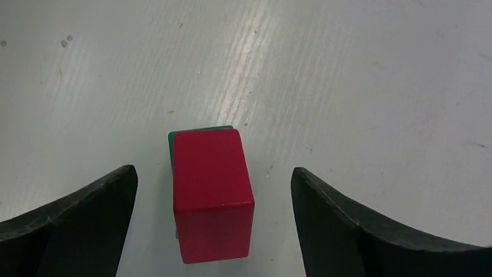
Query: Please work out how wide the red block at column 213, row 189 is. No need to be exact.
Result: I'd say 0.03 m.
